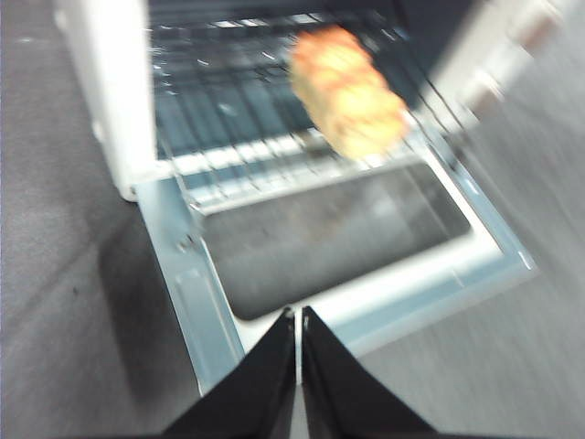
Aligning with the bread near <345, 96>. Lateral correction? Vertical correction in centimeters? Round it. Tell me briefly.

Jog 3 cm right and 5 cm up.

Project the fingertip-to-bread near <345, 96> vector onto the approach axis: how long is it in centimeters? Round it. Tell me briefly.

Looks like 19 cm.

